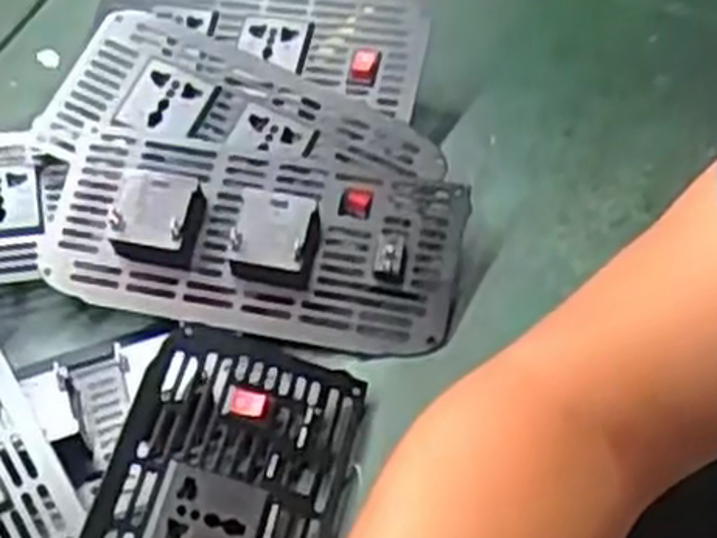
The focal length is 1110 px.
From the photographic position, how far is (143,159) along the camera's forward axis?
0.531 m

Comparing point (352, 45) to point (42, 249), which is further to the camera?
point (352, 45)

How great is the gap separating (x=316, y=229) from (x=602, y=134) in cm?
17.1

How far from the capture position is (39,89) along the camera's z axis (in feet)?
2.101

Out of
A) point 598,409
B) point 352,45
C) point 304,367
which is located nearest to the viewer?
point 598,409

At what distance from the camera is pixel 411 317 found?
50.4 cm

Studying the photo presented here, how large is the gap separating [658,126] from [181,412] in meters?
0.290

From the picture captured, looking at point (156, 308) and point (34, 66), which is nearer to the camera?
point (156, 308)

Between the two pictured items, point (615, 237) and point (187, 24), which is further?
point (187, 24)

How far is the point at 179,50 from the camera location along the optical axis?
56.8 centimetres

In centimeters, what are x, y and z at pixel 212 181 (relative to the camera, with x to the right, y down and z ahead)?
(-6.9, -4.1, 52.9)

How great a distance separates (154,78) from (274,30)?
7.7 centimetres

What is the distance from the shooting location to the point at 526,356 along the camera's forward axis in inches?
15.16

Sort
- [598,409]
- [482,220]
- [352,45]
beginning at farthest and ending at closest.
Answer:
[352,45]
[482,220]
[598,409]

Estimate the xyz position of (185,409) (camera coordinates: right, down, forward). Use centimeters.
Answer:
(-7.1, 5.8, 45.9)

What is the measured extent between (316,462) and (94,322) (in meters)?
0.136

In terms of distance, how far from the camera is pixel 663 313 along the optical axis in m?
0.364

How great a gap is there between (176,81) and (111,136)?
4.2 centimetres

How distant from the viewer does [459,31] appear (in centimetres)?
61.0

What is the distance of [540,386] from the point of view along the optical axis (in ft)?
1.219

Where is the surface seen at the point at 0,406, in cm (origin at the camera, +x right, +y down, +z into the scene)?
(-14.9, 5.7, 46.5)

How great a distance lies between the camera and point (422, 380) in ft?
1.624

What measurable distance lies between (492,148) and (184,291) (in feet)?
0.582
